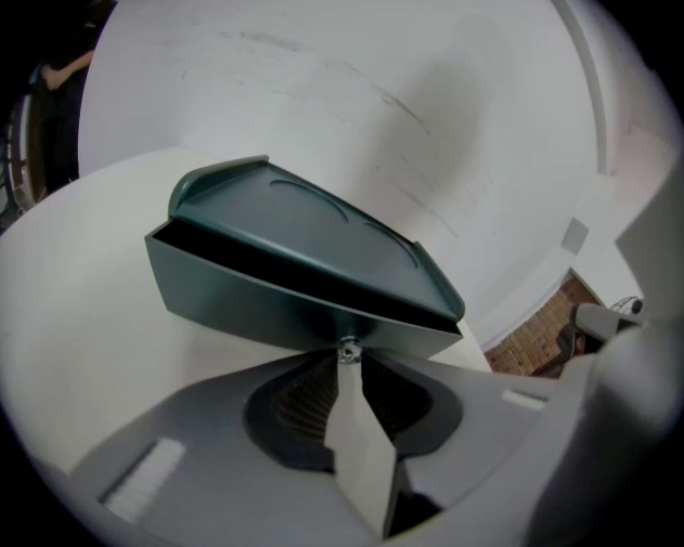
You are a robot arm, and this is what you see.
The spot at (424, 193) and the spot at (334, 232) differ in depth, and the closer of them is the spot at (334, 232).
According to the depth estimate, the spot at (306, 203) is 13 centimetres from the camera.
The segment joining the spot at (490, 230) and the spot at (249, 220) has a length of 71 centimetres.
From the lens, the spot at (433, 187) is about 36 centimetres away.
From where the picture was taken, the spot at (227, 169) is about 8 centimetres away.
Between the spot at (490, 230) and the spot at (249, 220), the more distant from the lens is the spot at (490, 230).
